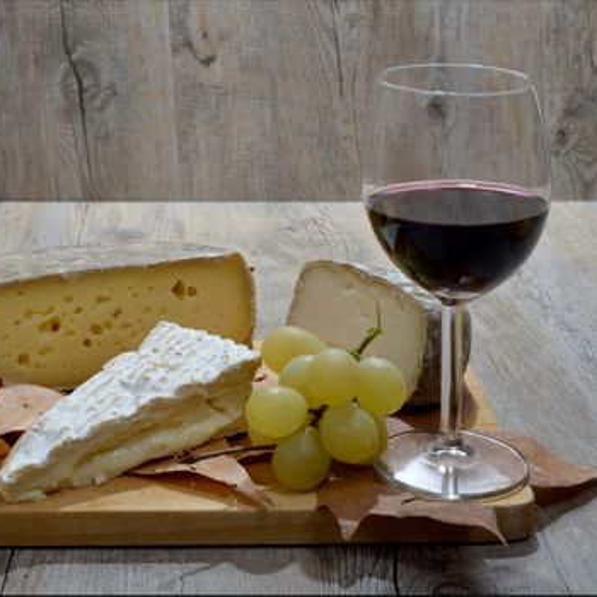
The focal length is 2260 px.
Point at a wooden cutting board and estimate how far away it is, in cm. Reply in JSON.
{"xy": [69, 512], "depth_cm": 95.5}
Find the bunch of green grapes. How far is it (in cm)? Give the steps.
Pixel: (321, 406)
Edge pixels: (272, 468), (379, 328)
Size in pixels = √((379 − 272)² + (468 − 328)²) = 176 px
True size ≈ 7.6 cm
Depth = focal length × true size / size in pixels = 2260 × 7.6 / 176 = 97.6 cm
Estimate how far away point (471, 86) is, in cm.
95.5
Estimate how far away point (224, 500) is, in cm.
96.4
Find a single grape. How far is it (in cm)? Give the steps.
Pixel: (301, 461)
Edge pixels: (292, 488), (312, 427)
Size in pixels = √((312 − 292)² + (488 − 427)²) = 64 px
True size ≈ 2.8 cm
Depth = focal length × true size / size in pixels = 2260 × 2.8 / 64 = 98.9 cm
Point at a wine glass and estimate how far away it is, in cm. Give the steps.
Pixel: (454, 234)
Edge pixels: (454, 67), (454, 497)
Size in pixels = 497 − 67 = 430 px
True size ≈ 18.0 cm
Depth = focal length × true size / size in pixels = 2260 × 18.0 / 430 = 94.6 cm
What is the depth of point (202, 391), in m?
1.002
